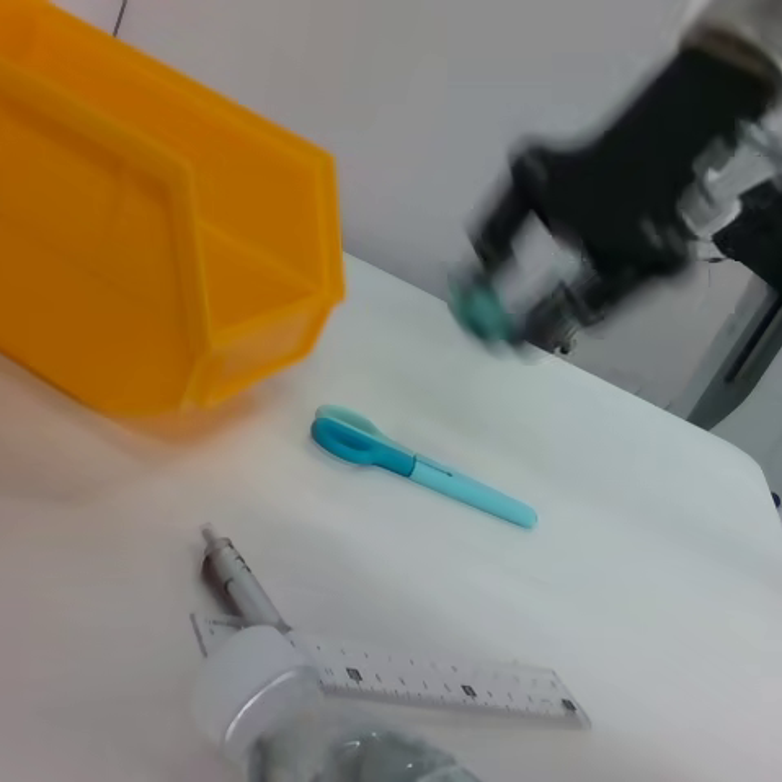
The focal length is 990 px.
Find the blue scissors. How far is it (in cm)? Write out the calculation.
Position in the image: (340, 431)
Opposite edges: (315, 418), (507, 521)
Span in pixels = sqrt((507 - 315)^2 + (521 - 418)^2) = 218 px
True span ≈ 10.8 cm
Depth = focal length * true span / span in pixels = 990 * 10.8 / 218 = 49.0 cm
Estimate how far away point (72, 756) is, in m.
0.266
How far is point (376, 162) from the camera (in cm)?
80.2
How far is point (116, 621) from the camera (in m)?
0.317
